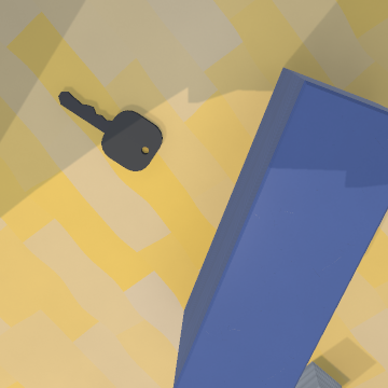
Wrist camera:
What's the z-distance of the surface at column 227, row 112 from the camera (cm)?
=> Its depth is about 25.0cm.
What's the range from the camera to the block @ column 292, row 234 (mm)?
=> It's about 194mm away.
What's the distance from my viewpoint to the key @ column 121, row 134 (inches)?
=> Roughly 10.0in from the viewpoint.
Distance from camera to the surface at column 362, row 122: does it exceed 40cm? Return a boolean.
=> False
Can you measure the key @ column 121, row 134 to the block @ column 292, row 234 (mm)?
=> It comes to 106mm.
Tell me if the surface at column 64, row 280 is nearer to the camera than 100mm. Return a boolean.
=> False
